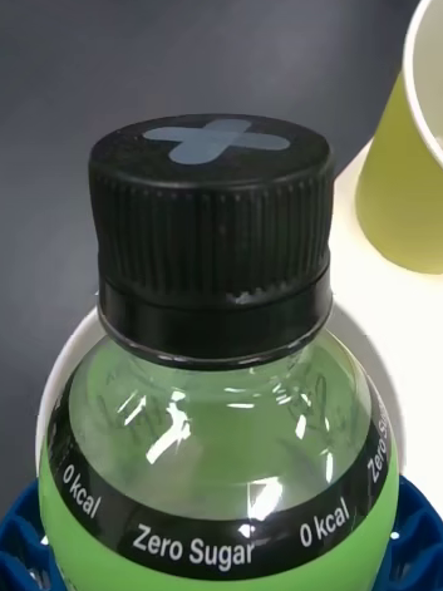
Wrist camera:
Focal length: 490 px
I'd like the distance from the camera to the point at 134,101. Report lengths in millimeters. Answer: 1394
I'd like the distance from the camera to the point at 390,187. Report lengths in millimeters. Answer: 395
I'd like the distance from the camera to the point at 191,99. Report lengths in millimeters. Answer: 1393
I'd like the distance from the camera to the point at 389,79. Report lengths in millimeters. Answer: 1401
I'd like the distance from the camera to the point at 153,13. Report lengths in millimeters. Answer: 1443
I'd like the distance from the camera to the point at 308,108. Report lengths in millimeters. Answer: 1386
